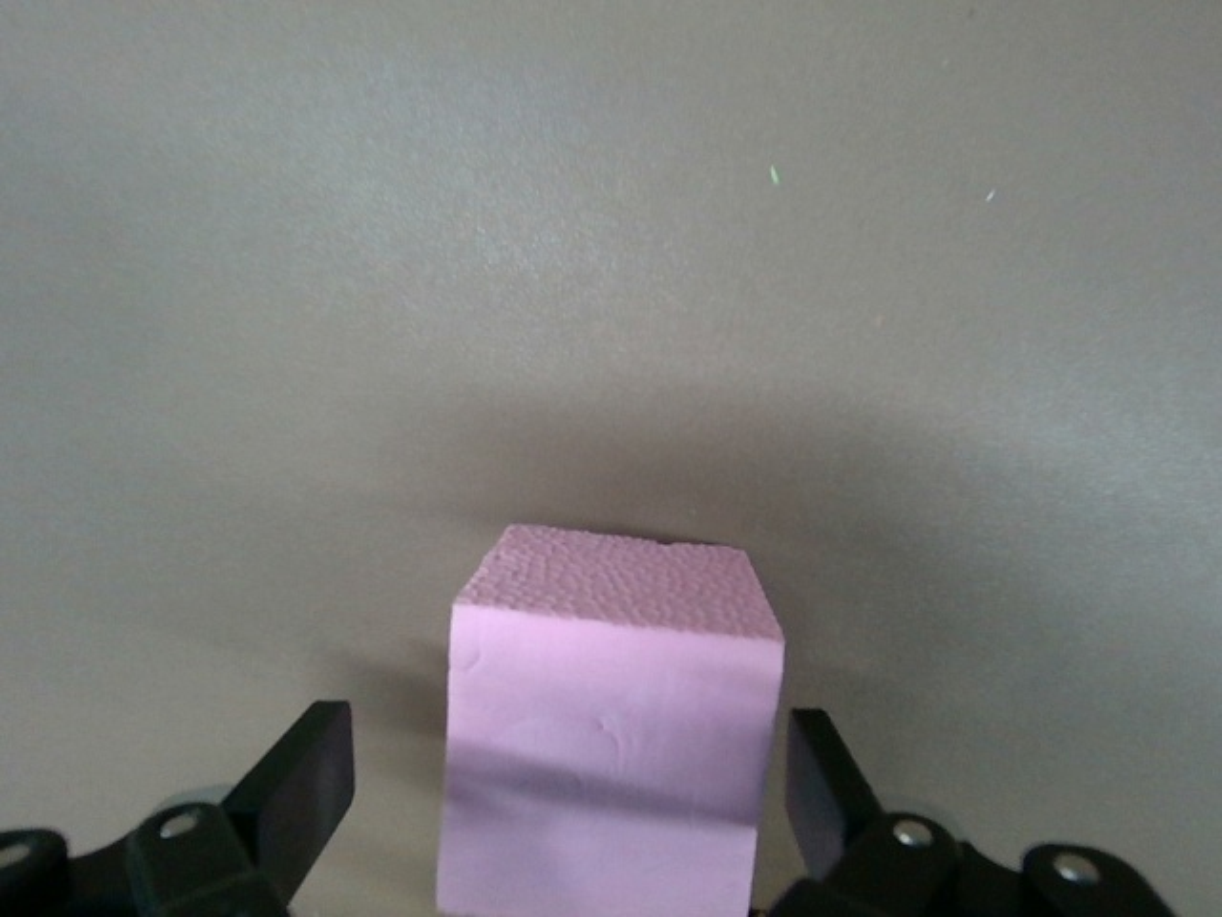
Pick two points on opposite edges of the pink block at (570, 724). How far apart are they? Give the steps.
True span ≈ 6.0 cm
Opposite edges: (446, 718), (772, 736)
Span in the image = √((772 − 446)² + (736 − 718)²) = 326 px
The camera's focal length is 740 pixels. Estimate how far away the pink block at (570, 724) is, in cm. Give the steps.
Depth = focal length × true span / span in the image = 740 × 6.0 / 326 = 13.6 cm
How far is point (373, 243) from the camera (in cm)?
17.9
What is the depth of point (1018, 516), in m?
0.18
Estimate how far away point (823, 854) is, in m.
0.12
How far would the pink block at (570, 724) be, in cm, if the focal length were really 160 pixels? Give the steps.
Depth = focal length × true span / span in the image = 160 × 6.0 / 326 = 2.9 cm
